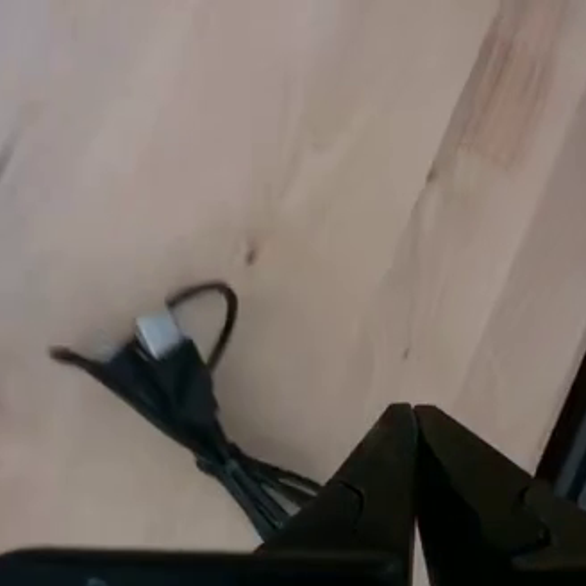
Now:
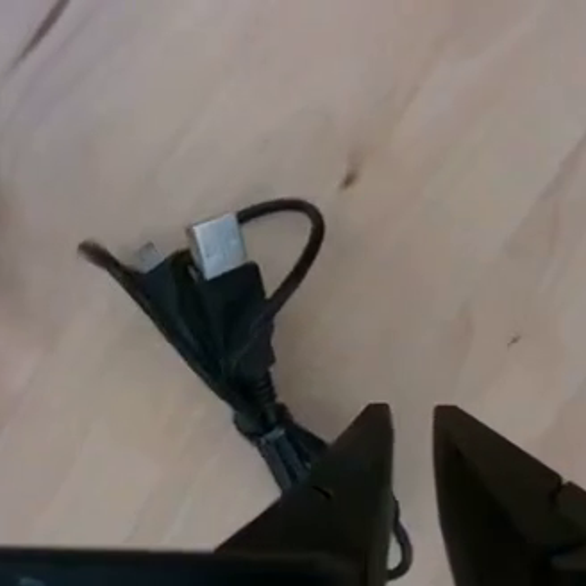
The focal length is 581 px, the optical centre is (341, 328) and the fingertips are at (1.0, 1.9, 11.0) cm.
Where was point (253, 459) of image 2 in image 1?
[219, 490]
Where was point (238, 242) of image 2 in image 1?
[173, 323]
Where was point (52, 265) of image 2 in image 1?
[23, 371]
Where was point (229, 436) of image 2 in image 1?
[194, 479]
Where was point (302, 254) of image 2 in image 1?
[225, 322]
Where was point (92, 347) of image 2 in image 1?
[68, 432]
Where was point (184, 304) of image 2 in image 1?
[141, 379]
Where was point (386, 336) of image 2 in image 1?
[305, 371]
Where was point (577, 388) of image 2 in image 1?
[465, 379]
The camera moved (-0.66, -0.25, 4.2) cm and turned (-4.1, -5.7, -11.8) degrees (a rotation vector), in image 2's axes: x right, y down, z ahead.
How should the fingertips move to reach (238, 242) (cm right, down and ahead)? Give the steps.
Same point in image 1: (173, 323)
Lens distortion: small
Without the rotation = (173, 323) rotated by (4.1, 5.7, 11.8) degrees = (242, 254)
Parallax in y = 254 - 242 = 12 px
Pixels from centre = 254 - 328 = -74 px
Depth = (focal length * move down - pixels from centre * move ahead) / parallax = (581 * (-0.25) - (-74) * 4.2) / 12 = (-145.25 - (-310.8)) / 12 = 165.55 / 12 = 13.8 cm
Right of the camera = (x - centre x) * depth / focal length = (238 - 341) * 13.8 / 581 = -2.4 cm
Down from the camera = (y - centre y) * depth / focal length = (242 - 328) * 13.8 / 581 = -2.0 cm
From the fingertips = (right, down, depth) - fingertips = (-2.4, -2.0, 13.8) - (1.0, 1.9, 11.0) = (-3.4, -3.9, 2.8) cm
Between the fingers? no
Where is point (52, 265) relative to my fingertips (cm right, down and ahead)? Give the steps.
Same point in image 1: (23, 371)
Lens distortion: small
Without the rotation = (23, 371) rotated by (4.1, 5.7, 11.8) degrees = (96, 271)
Parallax in x = 96 - 52 = 44 px
Pixels from centre = 96 - 341 = -245 px
Depth = (focal length * move right - pixels from centre * move ahead) / parallax = (581 * (-0.66) - (-245) * 4.2) / 44 = (-383.46 - (-1029)) / 44 = 645.54 / 44 = 14.7 cm
Right of the camera = (x - centre x) * depth / focal length = (52 - 341) * 14.7 / 581 = -7.3 cm
Down from the camera = (y - centre y) * depth / focal length = (265 - 328) * 14.7 / 581 = -1.6 cm
From the fingertips = (right, down, depth) - fingertips = (-7.3, -1.6, 14.7) - (1.0, 1.9, 11.0) = (-8.3, -3.5, 3.7) cm
Between the fingers? no
